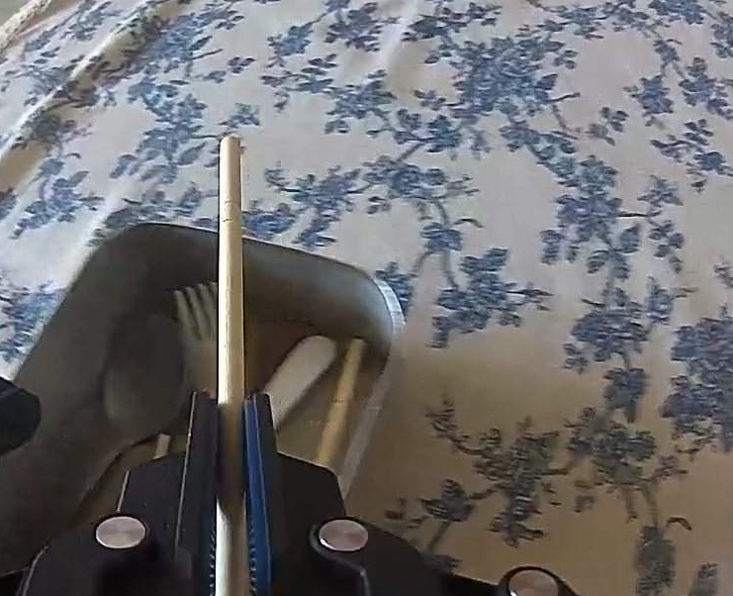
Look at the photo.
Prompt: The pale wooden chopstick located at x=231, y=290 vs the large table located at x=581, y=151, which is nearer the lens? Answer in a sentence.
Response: The pale wooden chopstick is closest.

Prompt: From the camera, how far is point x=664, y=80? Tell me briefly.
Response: Close to 332 mm.

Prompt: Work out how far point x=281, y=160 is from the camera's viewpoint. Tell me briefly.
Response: Close to 312 mm.

